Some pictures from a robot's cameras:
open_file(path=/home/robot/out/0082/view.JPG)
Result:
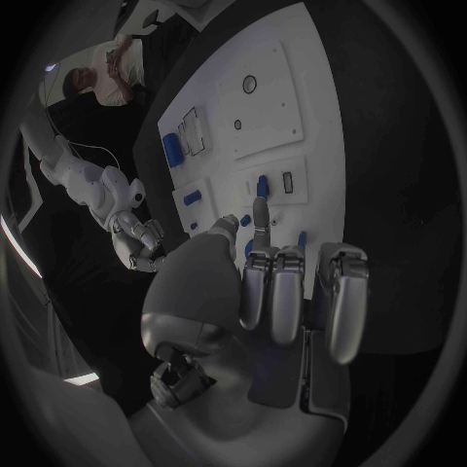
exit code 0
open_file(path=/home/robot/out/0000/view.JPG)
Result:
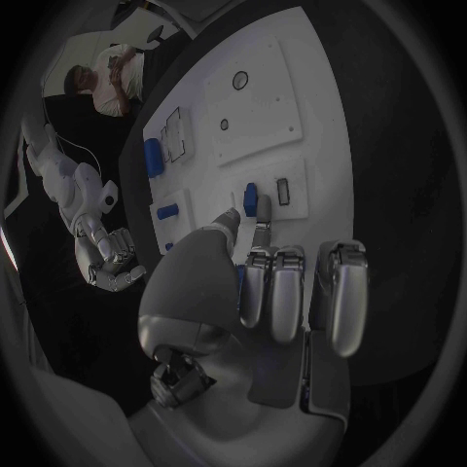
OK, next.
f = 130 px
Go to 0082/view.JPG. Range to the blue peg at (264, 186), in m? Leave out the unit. 0.161
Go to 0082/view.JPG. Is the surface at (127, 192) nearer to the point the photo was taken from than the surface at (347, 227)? no
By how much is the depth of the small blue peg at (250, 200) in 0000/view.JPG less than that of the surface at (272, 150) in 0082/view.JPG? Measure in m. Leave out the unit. 0.029
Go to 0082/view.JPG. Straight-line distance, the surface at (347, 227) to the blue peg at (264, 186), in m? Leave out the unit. 0.120
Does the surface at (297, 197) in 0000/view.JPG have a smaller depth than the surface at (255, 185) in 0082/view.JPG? yes
